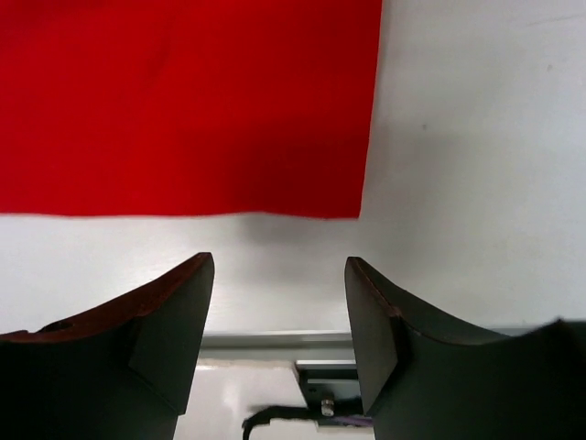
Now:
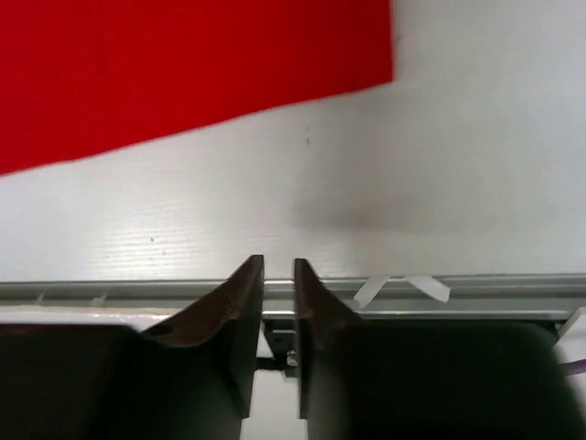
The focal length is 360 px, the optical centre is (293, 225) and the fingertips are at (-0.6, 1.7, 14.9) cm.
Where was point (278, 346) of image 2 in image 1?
[312, 395]
